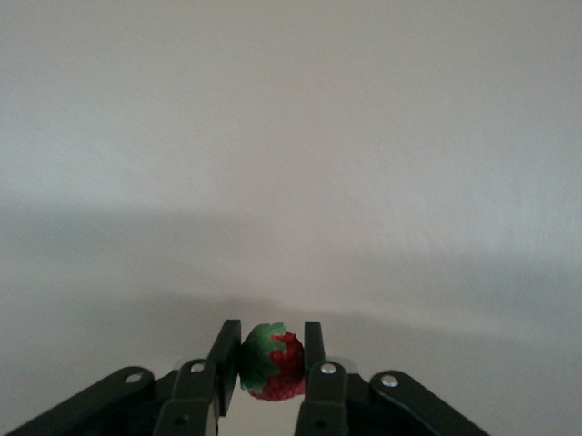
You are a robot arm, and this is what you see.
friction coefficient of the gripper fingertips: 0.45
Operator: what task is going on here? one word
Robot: grasping
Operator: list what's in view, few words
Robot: strawberry, black gripper fingers, plain pale surface
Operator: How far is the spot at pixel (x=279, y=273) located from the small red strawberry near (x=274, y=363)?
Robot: Looks like 3.1 inches.
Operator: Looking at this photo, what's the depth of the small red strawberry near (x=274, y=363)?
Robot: About 5.5 inches from the camera.
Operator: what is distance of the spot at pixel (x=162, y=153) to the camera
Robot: The camera is 8.5 inches from the spot at pixel (x=162, y=153).
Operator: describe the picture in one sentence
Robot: A black two-fingered gripper holds a red strawberry with a green top in front of a plain, pale, softly shadowed surface.
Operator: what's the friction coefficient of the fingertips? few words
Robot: 0.45
